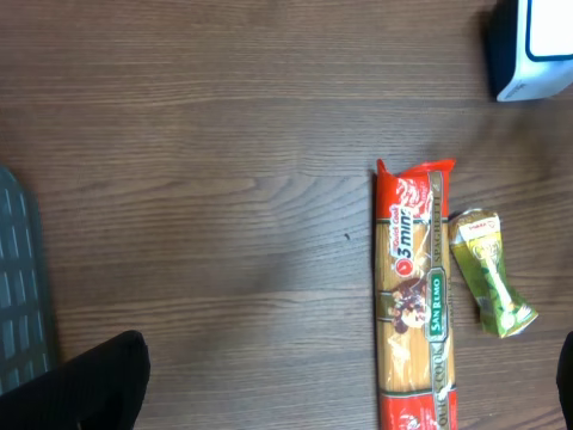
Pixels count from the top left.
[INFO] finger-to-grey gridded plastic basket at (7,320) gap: 31.7 cm.
